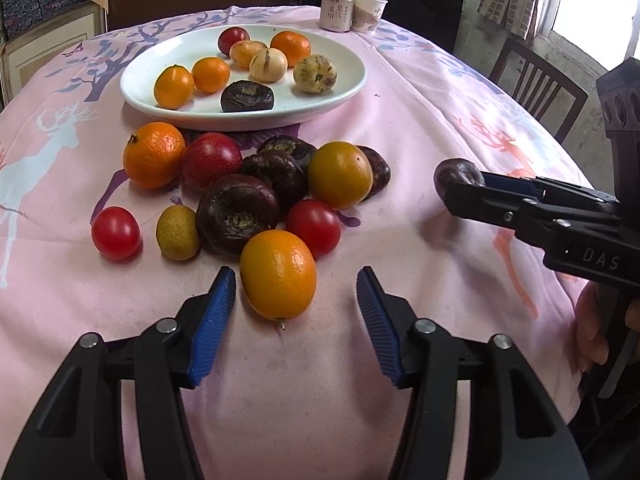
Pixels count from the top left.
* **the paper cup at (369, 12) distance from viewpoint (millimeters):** 440
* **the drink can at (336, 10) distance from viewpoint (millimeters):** 435
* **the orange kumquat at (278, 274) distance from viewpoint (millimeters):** 108
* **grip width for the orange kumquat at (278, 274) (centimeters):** 3
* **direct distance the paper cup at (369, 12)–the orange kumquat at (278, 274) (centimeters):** 55
